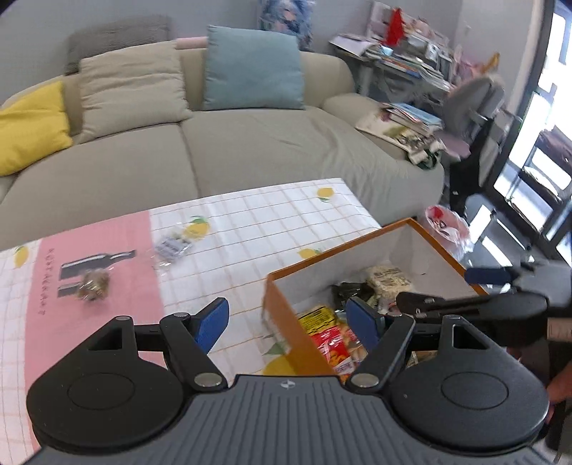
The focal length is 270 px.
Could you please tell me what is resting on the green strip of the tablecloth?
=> The strip is pink, not green.
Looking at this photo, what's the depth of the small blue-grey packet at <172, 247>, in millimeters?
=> 452
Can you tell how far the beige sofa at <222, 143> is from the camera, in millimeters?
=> 770
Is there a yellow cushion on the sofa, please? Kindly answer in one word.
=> Yes
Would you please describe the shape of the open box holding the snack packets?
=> The open box is rectangular with rounded corners.
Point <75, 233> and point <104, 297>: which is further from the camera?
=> point <75, 233>
